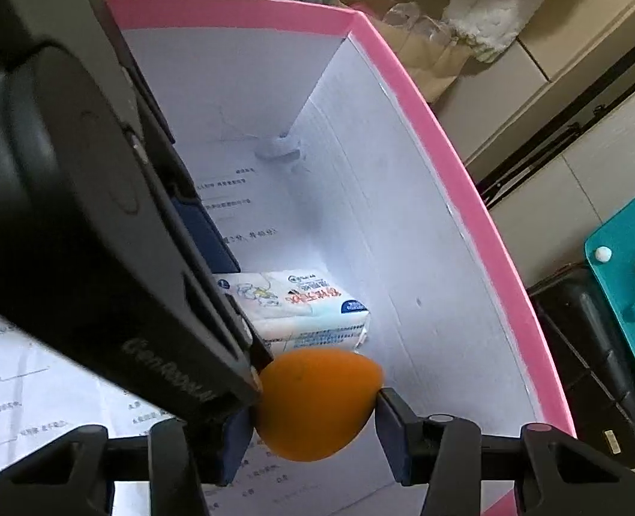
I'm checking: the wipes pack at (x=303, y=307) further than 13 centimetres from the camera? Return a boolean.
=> true
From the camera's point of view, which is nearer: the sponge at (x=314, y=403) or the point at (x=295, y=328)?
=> the sponge at (x=314, y=403)
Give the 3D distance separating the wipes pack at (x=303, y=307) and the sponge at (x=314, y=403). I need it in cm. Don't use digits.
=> five centimetres
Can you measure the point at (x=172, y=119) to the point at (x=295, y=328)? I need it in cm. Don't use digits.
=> eleven centimetres
